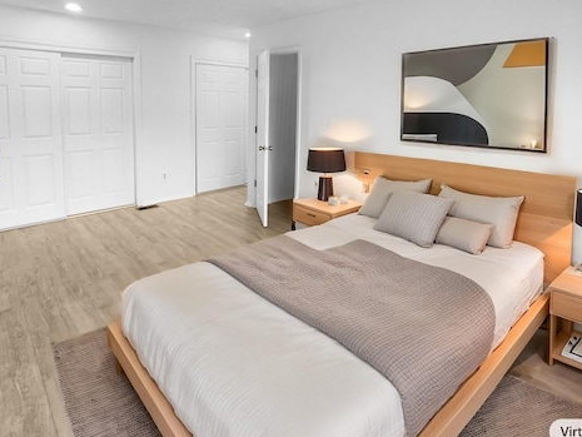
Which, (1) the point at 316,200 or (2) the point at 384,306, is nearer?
(2) the point at 384,306

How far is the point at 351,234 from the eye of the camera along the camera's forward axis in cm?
320

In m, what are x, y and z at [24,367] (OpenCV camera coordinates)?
(-1.54, 0.86, 2.51)

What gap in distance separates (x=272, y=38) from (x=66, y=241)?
331cm

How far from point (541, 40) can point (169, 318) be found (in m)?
2.89

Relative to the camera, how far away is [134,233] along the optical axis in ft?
16.1

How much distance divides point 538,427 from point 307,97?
370cm

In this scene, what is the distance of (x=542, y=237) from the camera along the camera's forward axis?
296 centimetres

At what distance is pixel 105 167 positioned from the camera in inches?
224

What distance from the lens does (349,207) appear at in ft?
13.8

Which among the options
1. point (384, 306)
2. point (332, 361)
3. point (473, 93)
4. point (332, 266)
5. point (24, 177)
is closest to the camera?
point (332, 361)

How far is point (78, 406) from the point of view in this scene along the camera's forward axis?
2204 mm

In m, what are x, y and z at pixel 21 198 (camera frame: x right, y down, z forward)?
(-3.12, -0.23, 5.02)

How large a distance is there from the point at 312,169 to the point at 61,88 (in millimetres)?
3268

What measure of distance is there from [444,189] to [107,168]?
4.35m

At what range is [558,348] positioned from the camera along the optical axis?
102 inches

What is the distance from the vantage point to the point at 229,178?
23.4 feet

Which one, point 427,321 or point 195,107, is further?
point 195,107

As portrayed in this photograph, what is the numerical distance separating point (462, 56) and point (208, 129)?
423 centimetres

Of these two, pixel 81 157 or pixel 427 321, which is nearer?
pixel 427 321

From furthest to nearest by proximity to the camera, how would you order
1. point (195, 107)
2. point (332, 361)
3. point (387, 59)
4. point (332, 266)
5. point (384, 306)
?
point (195, 107) → point (387, 59) → point (332, 266) → point (384, 306) → point (332, 361)

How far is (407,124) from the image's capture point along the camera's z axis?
148 inches

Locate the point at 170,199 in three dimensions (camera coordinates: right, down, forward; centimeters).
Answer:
(-177, -28, 638)
